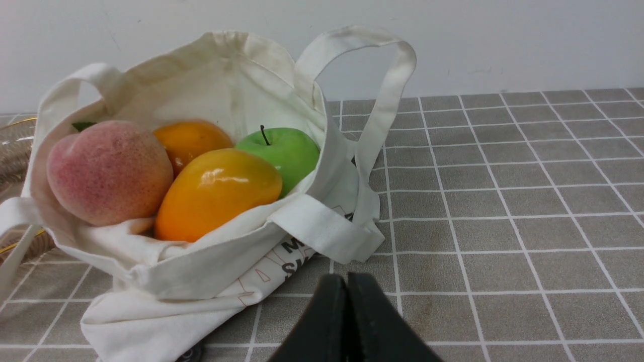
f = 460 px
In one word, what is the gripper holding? Nothing
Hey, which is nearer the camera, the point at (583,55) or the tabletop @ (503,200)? the tabletop @ (503,200)
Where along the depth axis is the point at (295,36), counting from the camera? roughly 50.2 cm
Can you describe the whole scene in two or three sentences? An open white cloth bag holding several pieces of fruit sits on the left side of a grey tiled surface. Behind the surface is a plain pale wall, and part of a brownish woven-looking object shows at the left edge. The dark tip of a gripper pokes in from the bottom.
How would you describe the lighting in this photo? The lighting is soft and fairly even, with the scene clearly visible.
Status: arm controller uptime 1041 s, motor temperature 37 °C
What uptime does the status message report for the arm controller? 1041 s
